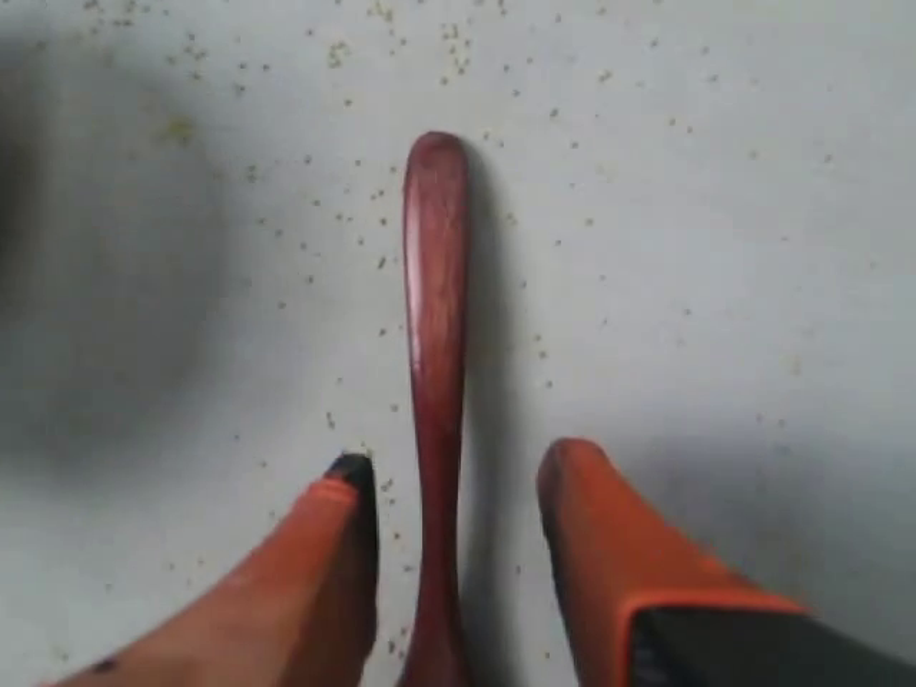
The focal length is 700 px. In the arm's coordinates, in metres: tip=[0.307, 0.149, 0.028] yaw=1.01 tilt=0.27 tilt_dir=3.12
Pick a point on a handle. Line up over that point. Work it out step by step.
Handle: at (434, 358)
Spot straight below the gripper: (485, 439)
Error right in the picture ≈ -0.010 m
Error up in the picture ≈ 0.020 m
Picture right, in the arm's axes = (cos(yaw), sin(yaw)) = (cos(1.01), sin(1.01)) = (0.532, 0.847)
Picture up, in the arm's axes = (-sin(yaw), cos(yaw)) = (-0.847, 0.532)
Move = error right * picture right + error up * picture up = -0.010 * (0.532, 0.847) + 0.020 * (-0.847, 0.532) = (-0.022, 0.002) m
Target = tip + move = (0.307, 0.149) + (-0.022, 0.002) = (0.285, 0.151) m
Distance to move = sqrt((-0.022)^2 + 0.002^2) = 0.022 m
Already lined up (within 0.02 m)? 0.022 >= 0.02, so no
